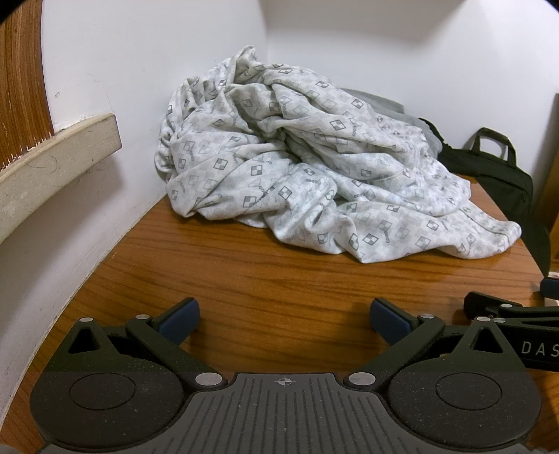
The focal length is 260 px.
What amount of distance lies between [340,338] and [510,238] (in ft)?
0.67

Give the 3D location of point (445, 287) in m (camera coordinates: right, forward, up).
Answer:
(0.120, 0.167, -0.034)

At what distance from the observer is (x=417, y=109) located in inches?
22.51

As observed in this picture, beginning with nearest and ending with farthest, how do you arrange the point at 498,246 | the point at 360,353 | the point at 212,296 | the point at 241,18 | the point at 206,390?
the point at 206,390, the point at 360,353, the point at 212,296, the point at 498,246, the point at 241,18

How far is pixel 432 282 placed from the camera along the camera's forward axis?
0.562 ft

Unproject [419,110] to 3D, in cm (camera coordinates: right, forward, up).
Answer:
(36.0, 57.2, 35.1)

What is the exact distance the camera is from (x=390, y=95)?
1.868ft

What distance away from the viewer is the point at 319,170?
0.730 ft

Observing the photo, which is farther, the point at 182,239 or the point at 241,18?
the point at 241,18

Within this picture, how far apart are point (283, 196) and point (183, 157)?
101 mm

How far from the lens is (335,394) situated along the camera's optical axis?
0.06 m

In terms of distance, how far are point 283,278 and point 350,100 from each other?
0.549ft

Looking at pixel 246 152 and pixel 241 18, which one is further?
pixel 241 18

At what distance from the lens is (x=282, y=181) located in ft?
0.69

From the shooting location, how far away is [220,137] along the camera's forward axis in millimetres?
220

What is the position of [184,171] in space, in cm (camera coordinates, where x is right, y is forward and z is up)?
(-8.8, 21.4, 6.2)

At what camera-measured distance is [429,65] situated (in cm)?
49.0

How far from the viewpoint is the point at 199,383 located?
0.07 meters

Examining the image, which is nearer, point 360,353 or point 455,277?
point 360,353

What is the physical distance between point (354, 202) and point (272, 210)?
67mm

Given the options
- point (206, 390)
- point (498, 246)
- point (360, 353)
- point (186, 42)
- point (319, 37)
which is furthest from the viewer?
point (319, 37)

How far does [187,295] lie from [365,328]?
11.6 cm

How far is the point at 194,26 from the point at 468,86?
0.69 m
